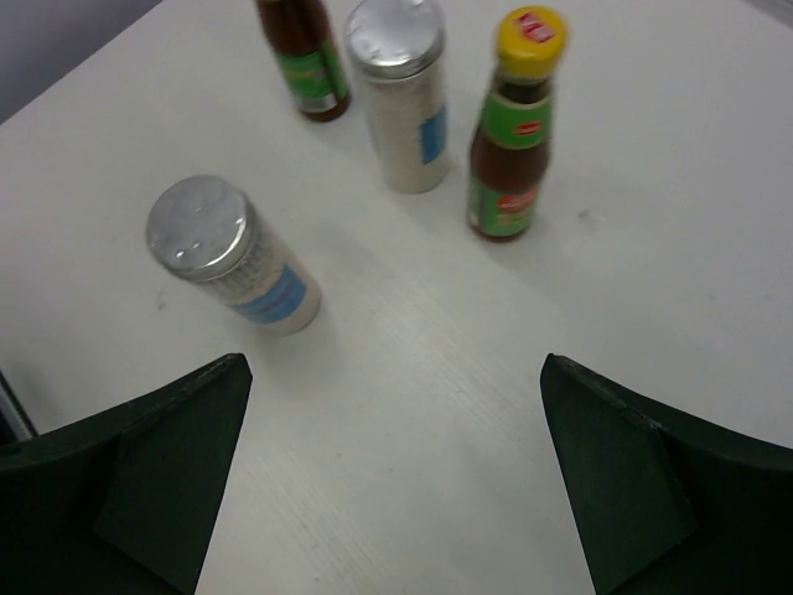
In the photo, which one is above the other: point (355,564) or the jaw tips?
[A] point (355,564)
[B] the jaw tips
B
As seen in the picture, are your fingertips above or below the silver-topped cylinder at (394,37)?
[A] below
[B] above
A
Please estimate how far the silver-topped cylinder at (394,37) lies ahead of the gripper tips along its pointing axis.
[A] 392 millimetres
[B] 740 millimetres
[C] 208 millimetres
C
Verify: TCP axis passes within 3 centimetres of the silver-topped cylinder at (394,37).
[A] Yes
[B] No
A
